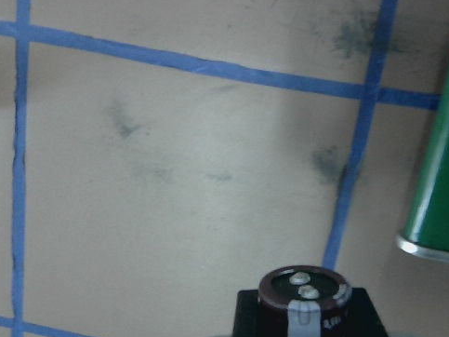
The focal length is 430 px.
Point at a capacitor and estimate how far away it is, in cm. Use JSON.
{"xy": [303, 299], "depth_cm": 12.7}
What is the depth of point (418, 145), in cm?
29.1
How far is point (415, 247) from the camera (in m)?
0.236
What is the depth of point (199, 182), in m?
0.314
